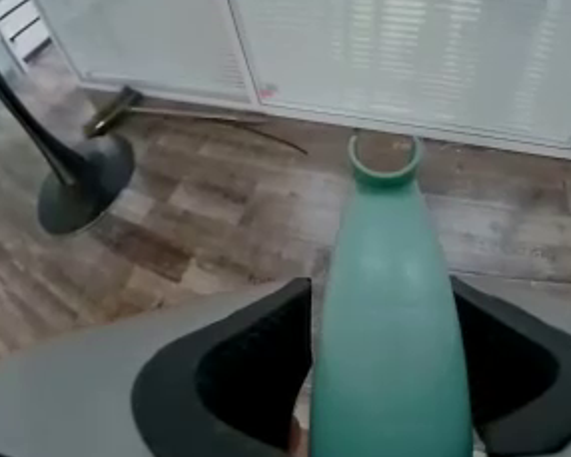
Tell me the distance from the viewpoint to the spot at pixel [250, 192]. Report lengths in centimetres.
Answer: I'd estimate 89.4 cm.
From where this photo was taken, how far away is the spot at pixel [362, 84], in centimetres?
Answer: The camera is 79.4 cm from the spot at pixel [362, 84].
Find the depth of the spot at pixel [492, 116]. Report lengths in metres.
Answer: Roughly 0.702 m.
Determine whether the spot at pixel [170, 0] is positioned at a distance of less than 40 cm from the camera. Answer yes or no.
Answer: no
